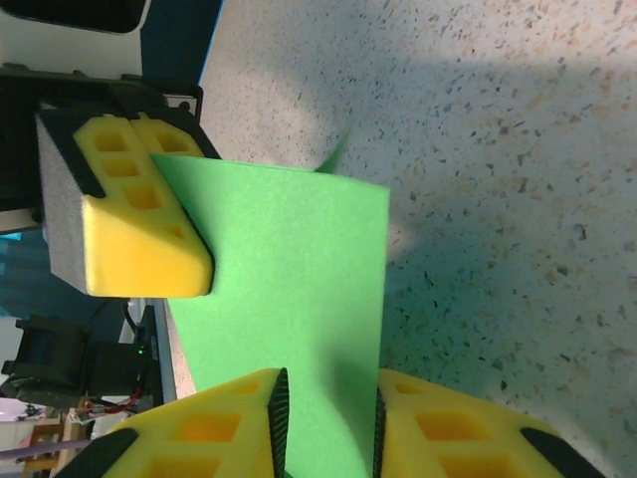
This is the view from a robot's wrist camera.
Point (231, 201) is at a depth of 102 millimeters.
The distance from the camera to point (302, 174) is 83 millimeters.
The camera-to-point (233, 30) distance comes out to 469 millimeters.
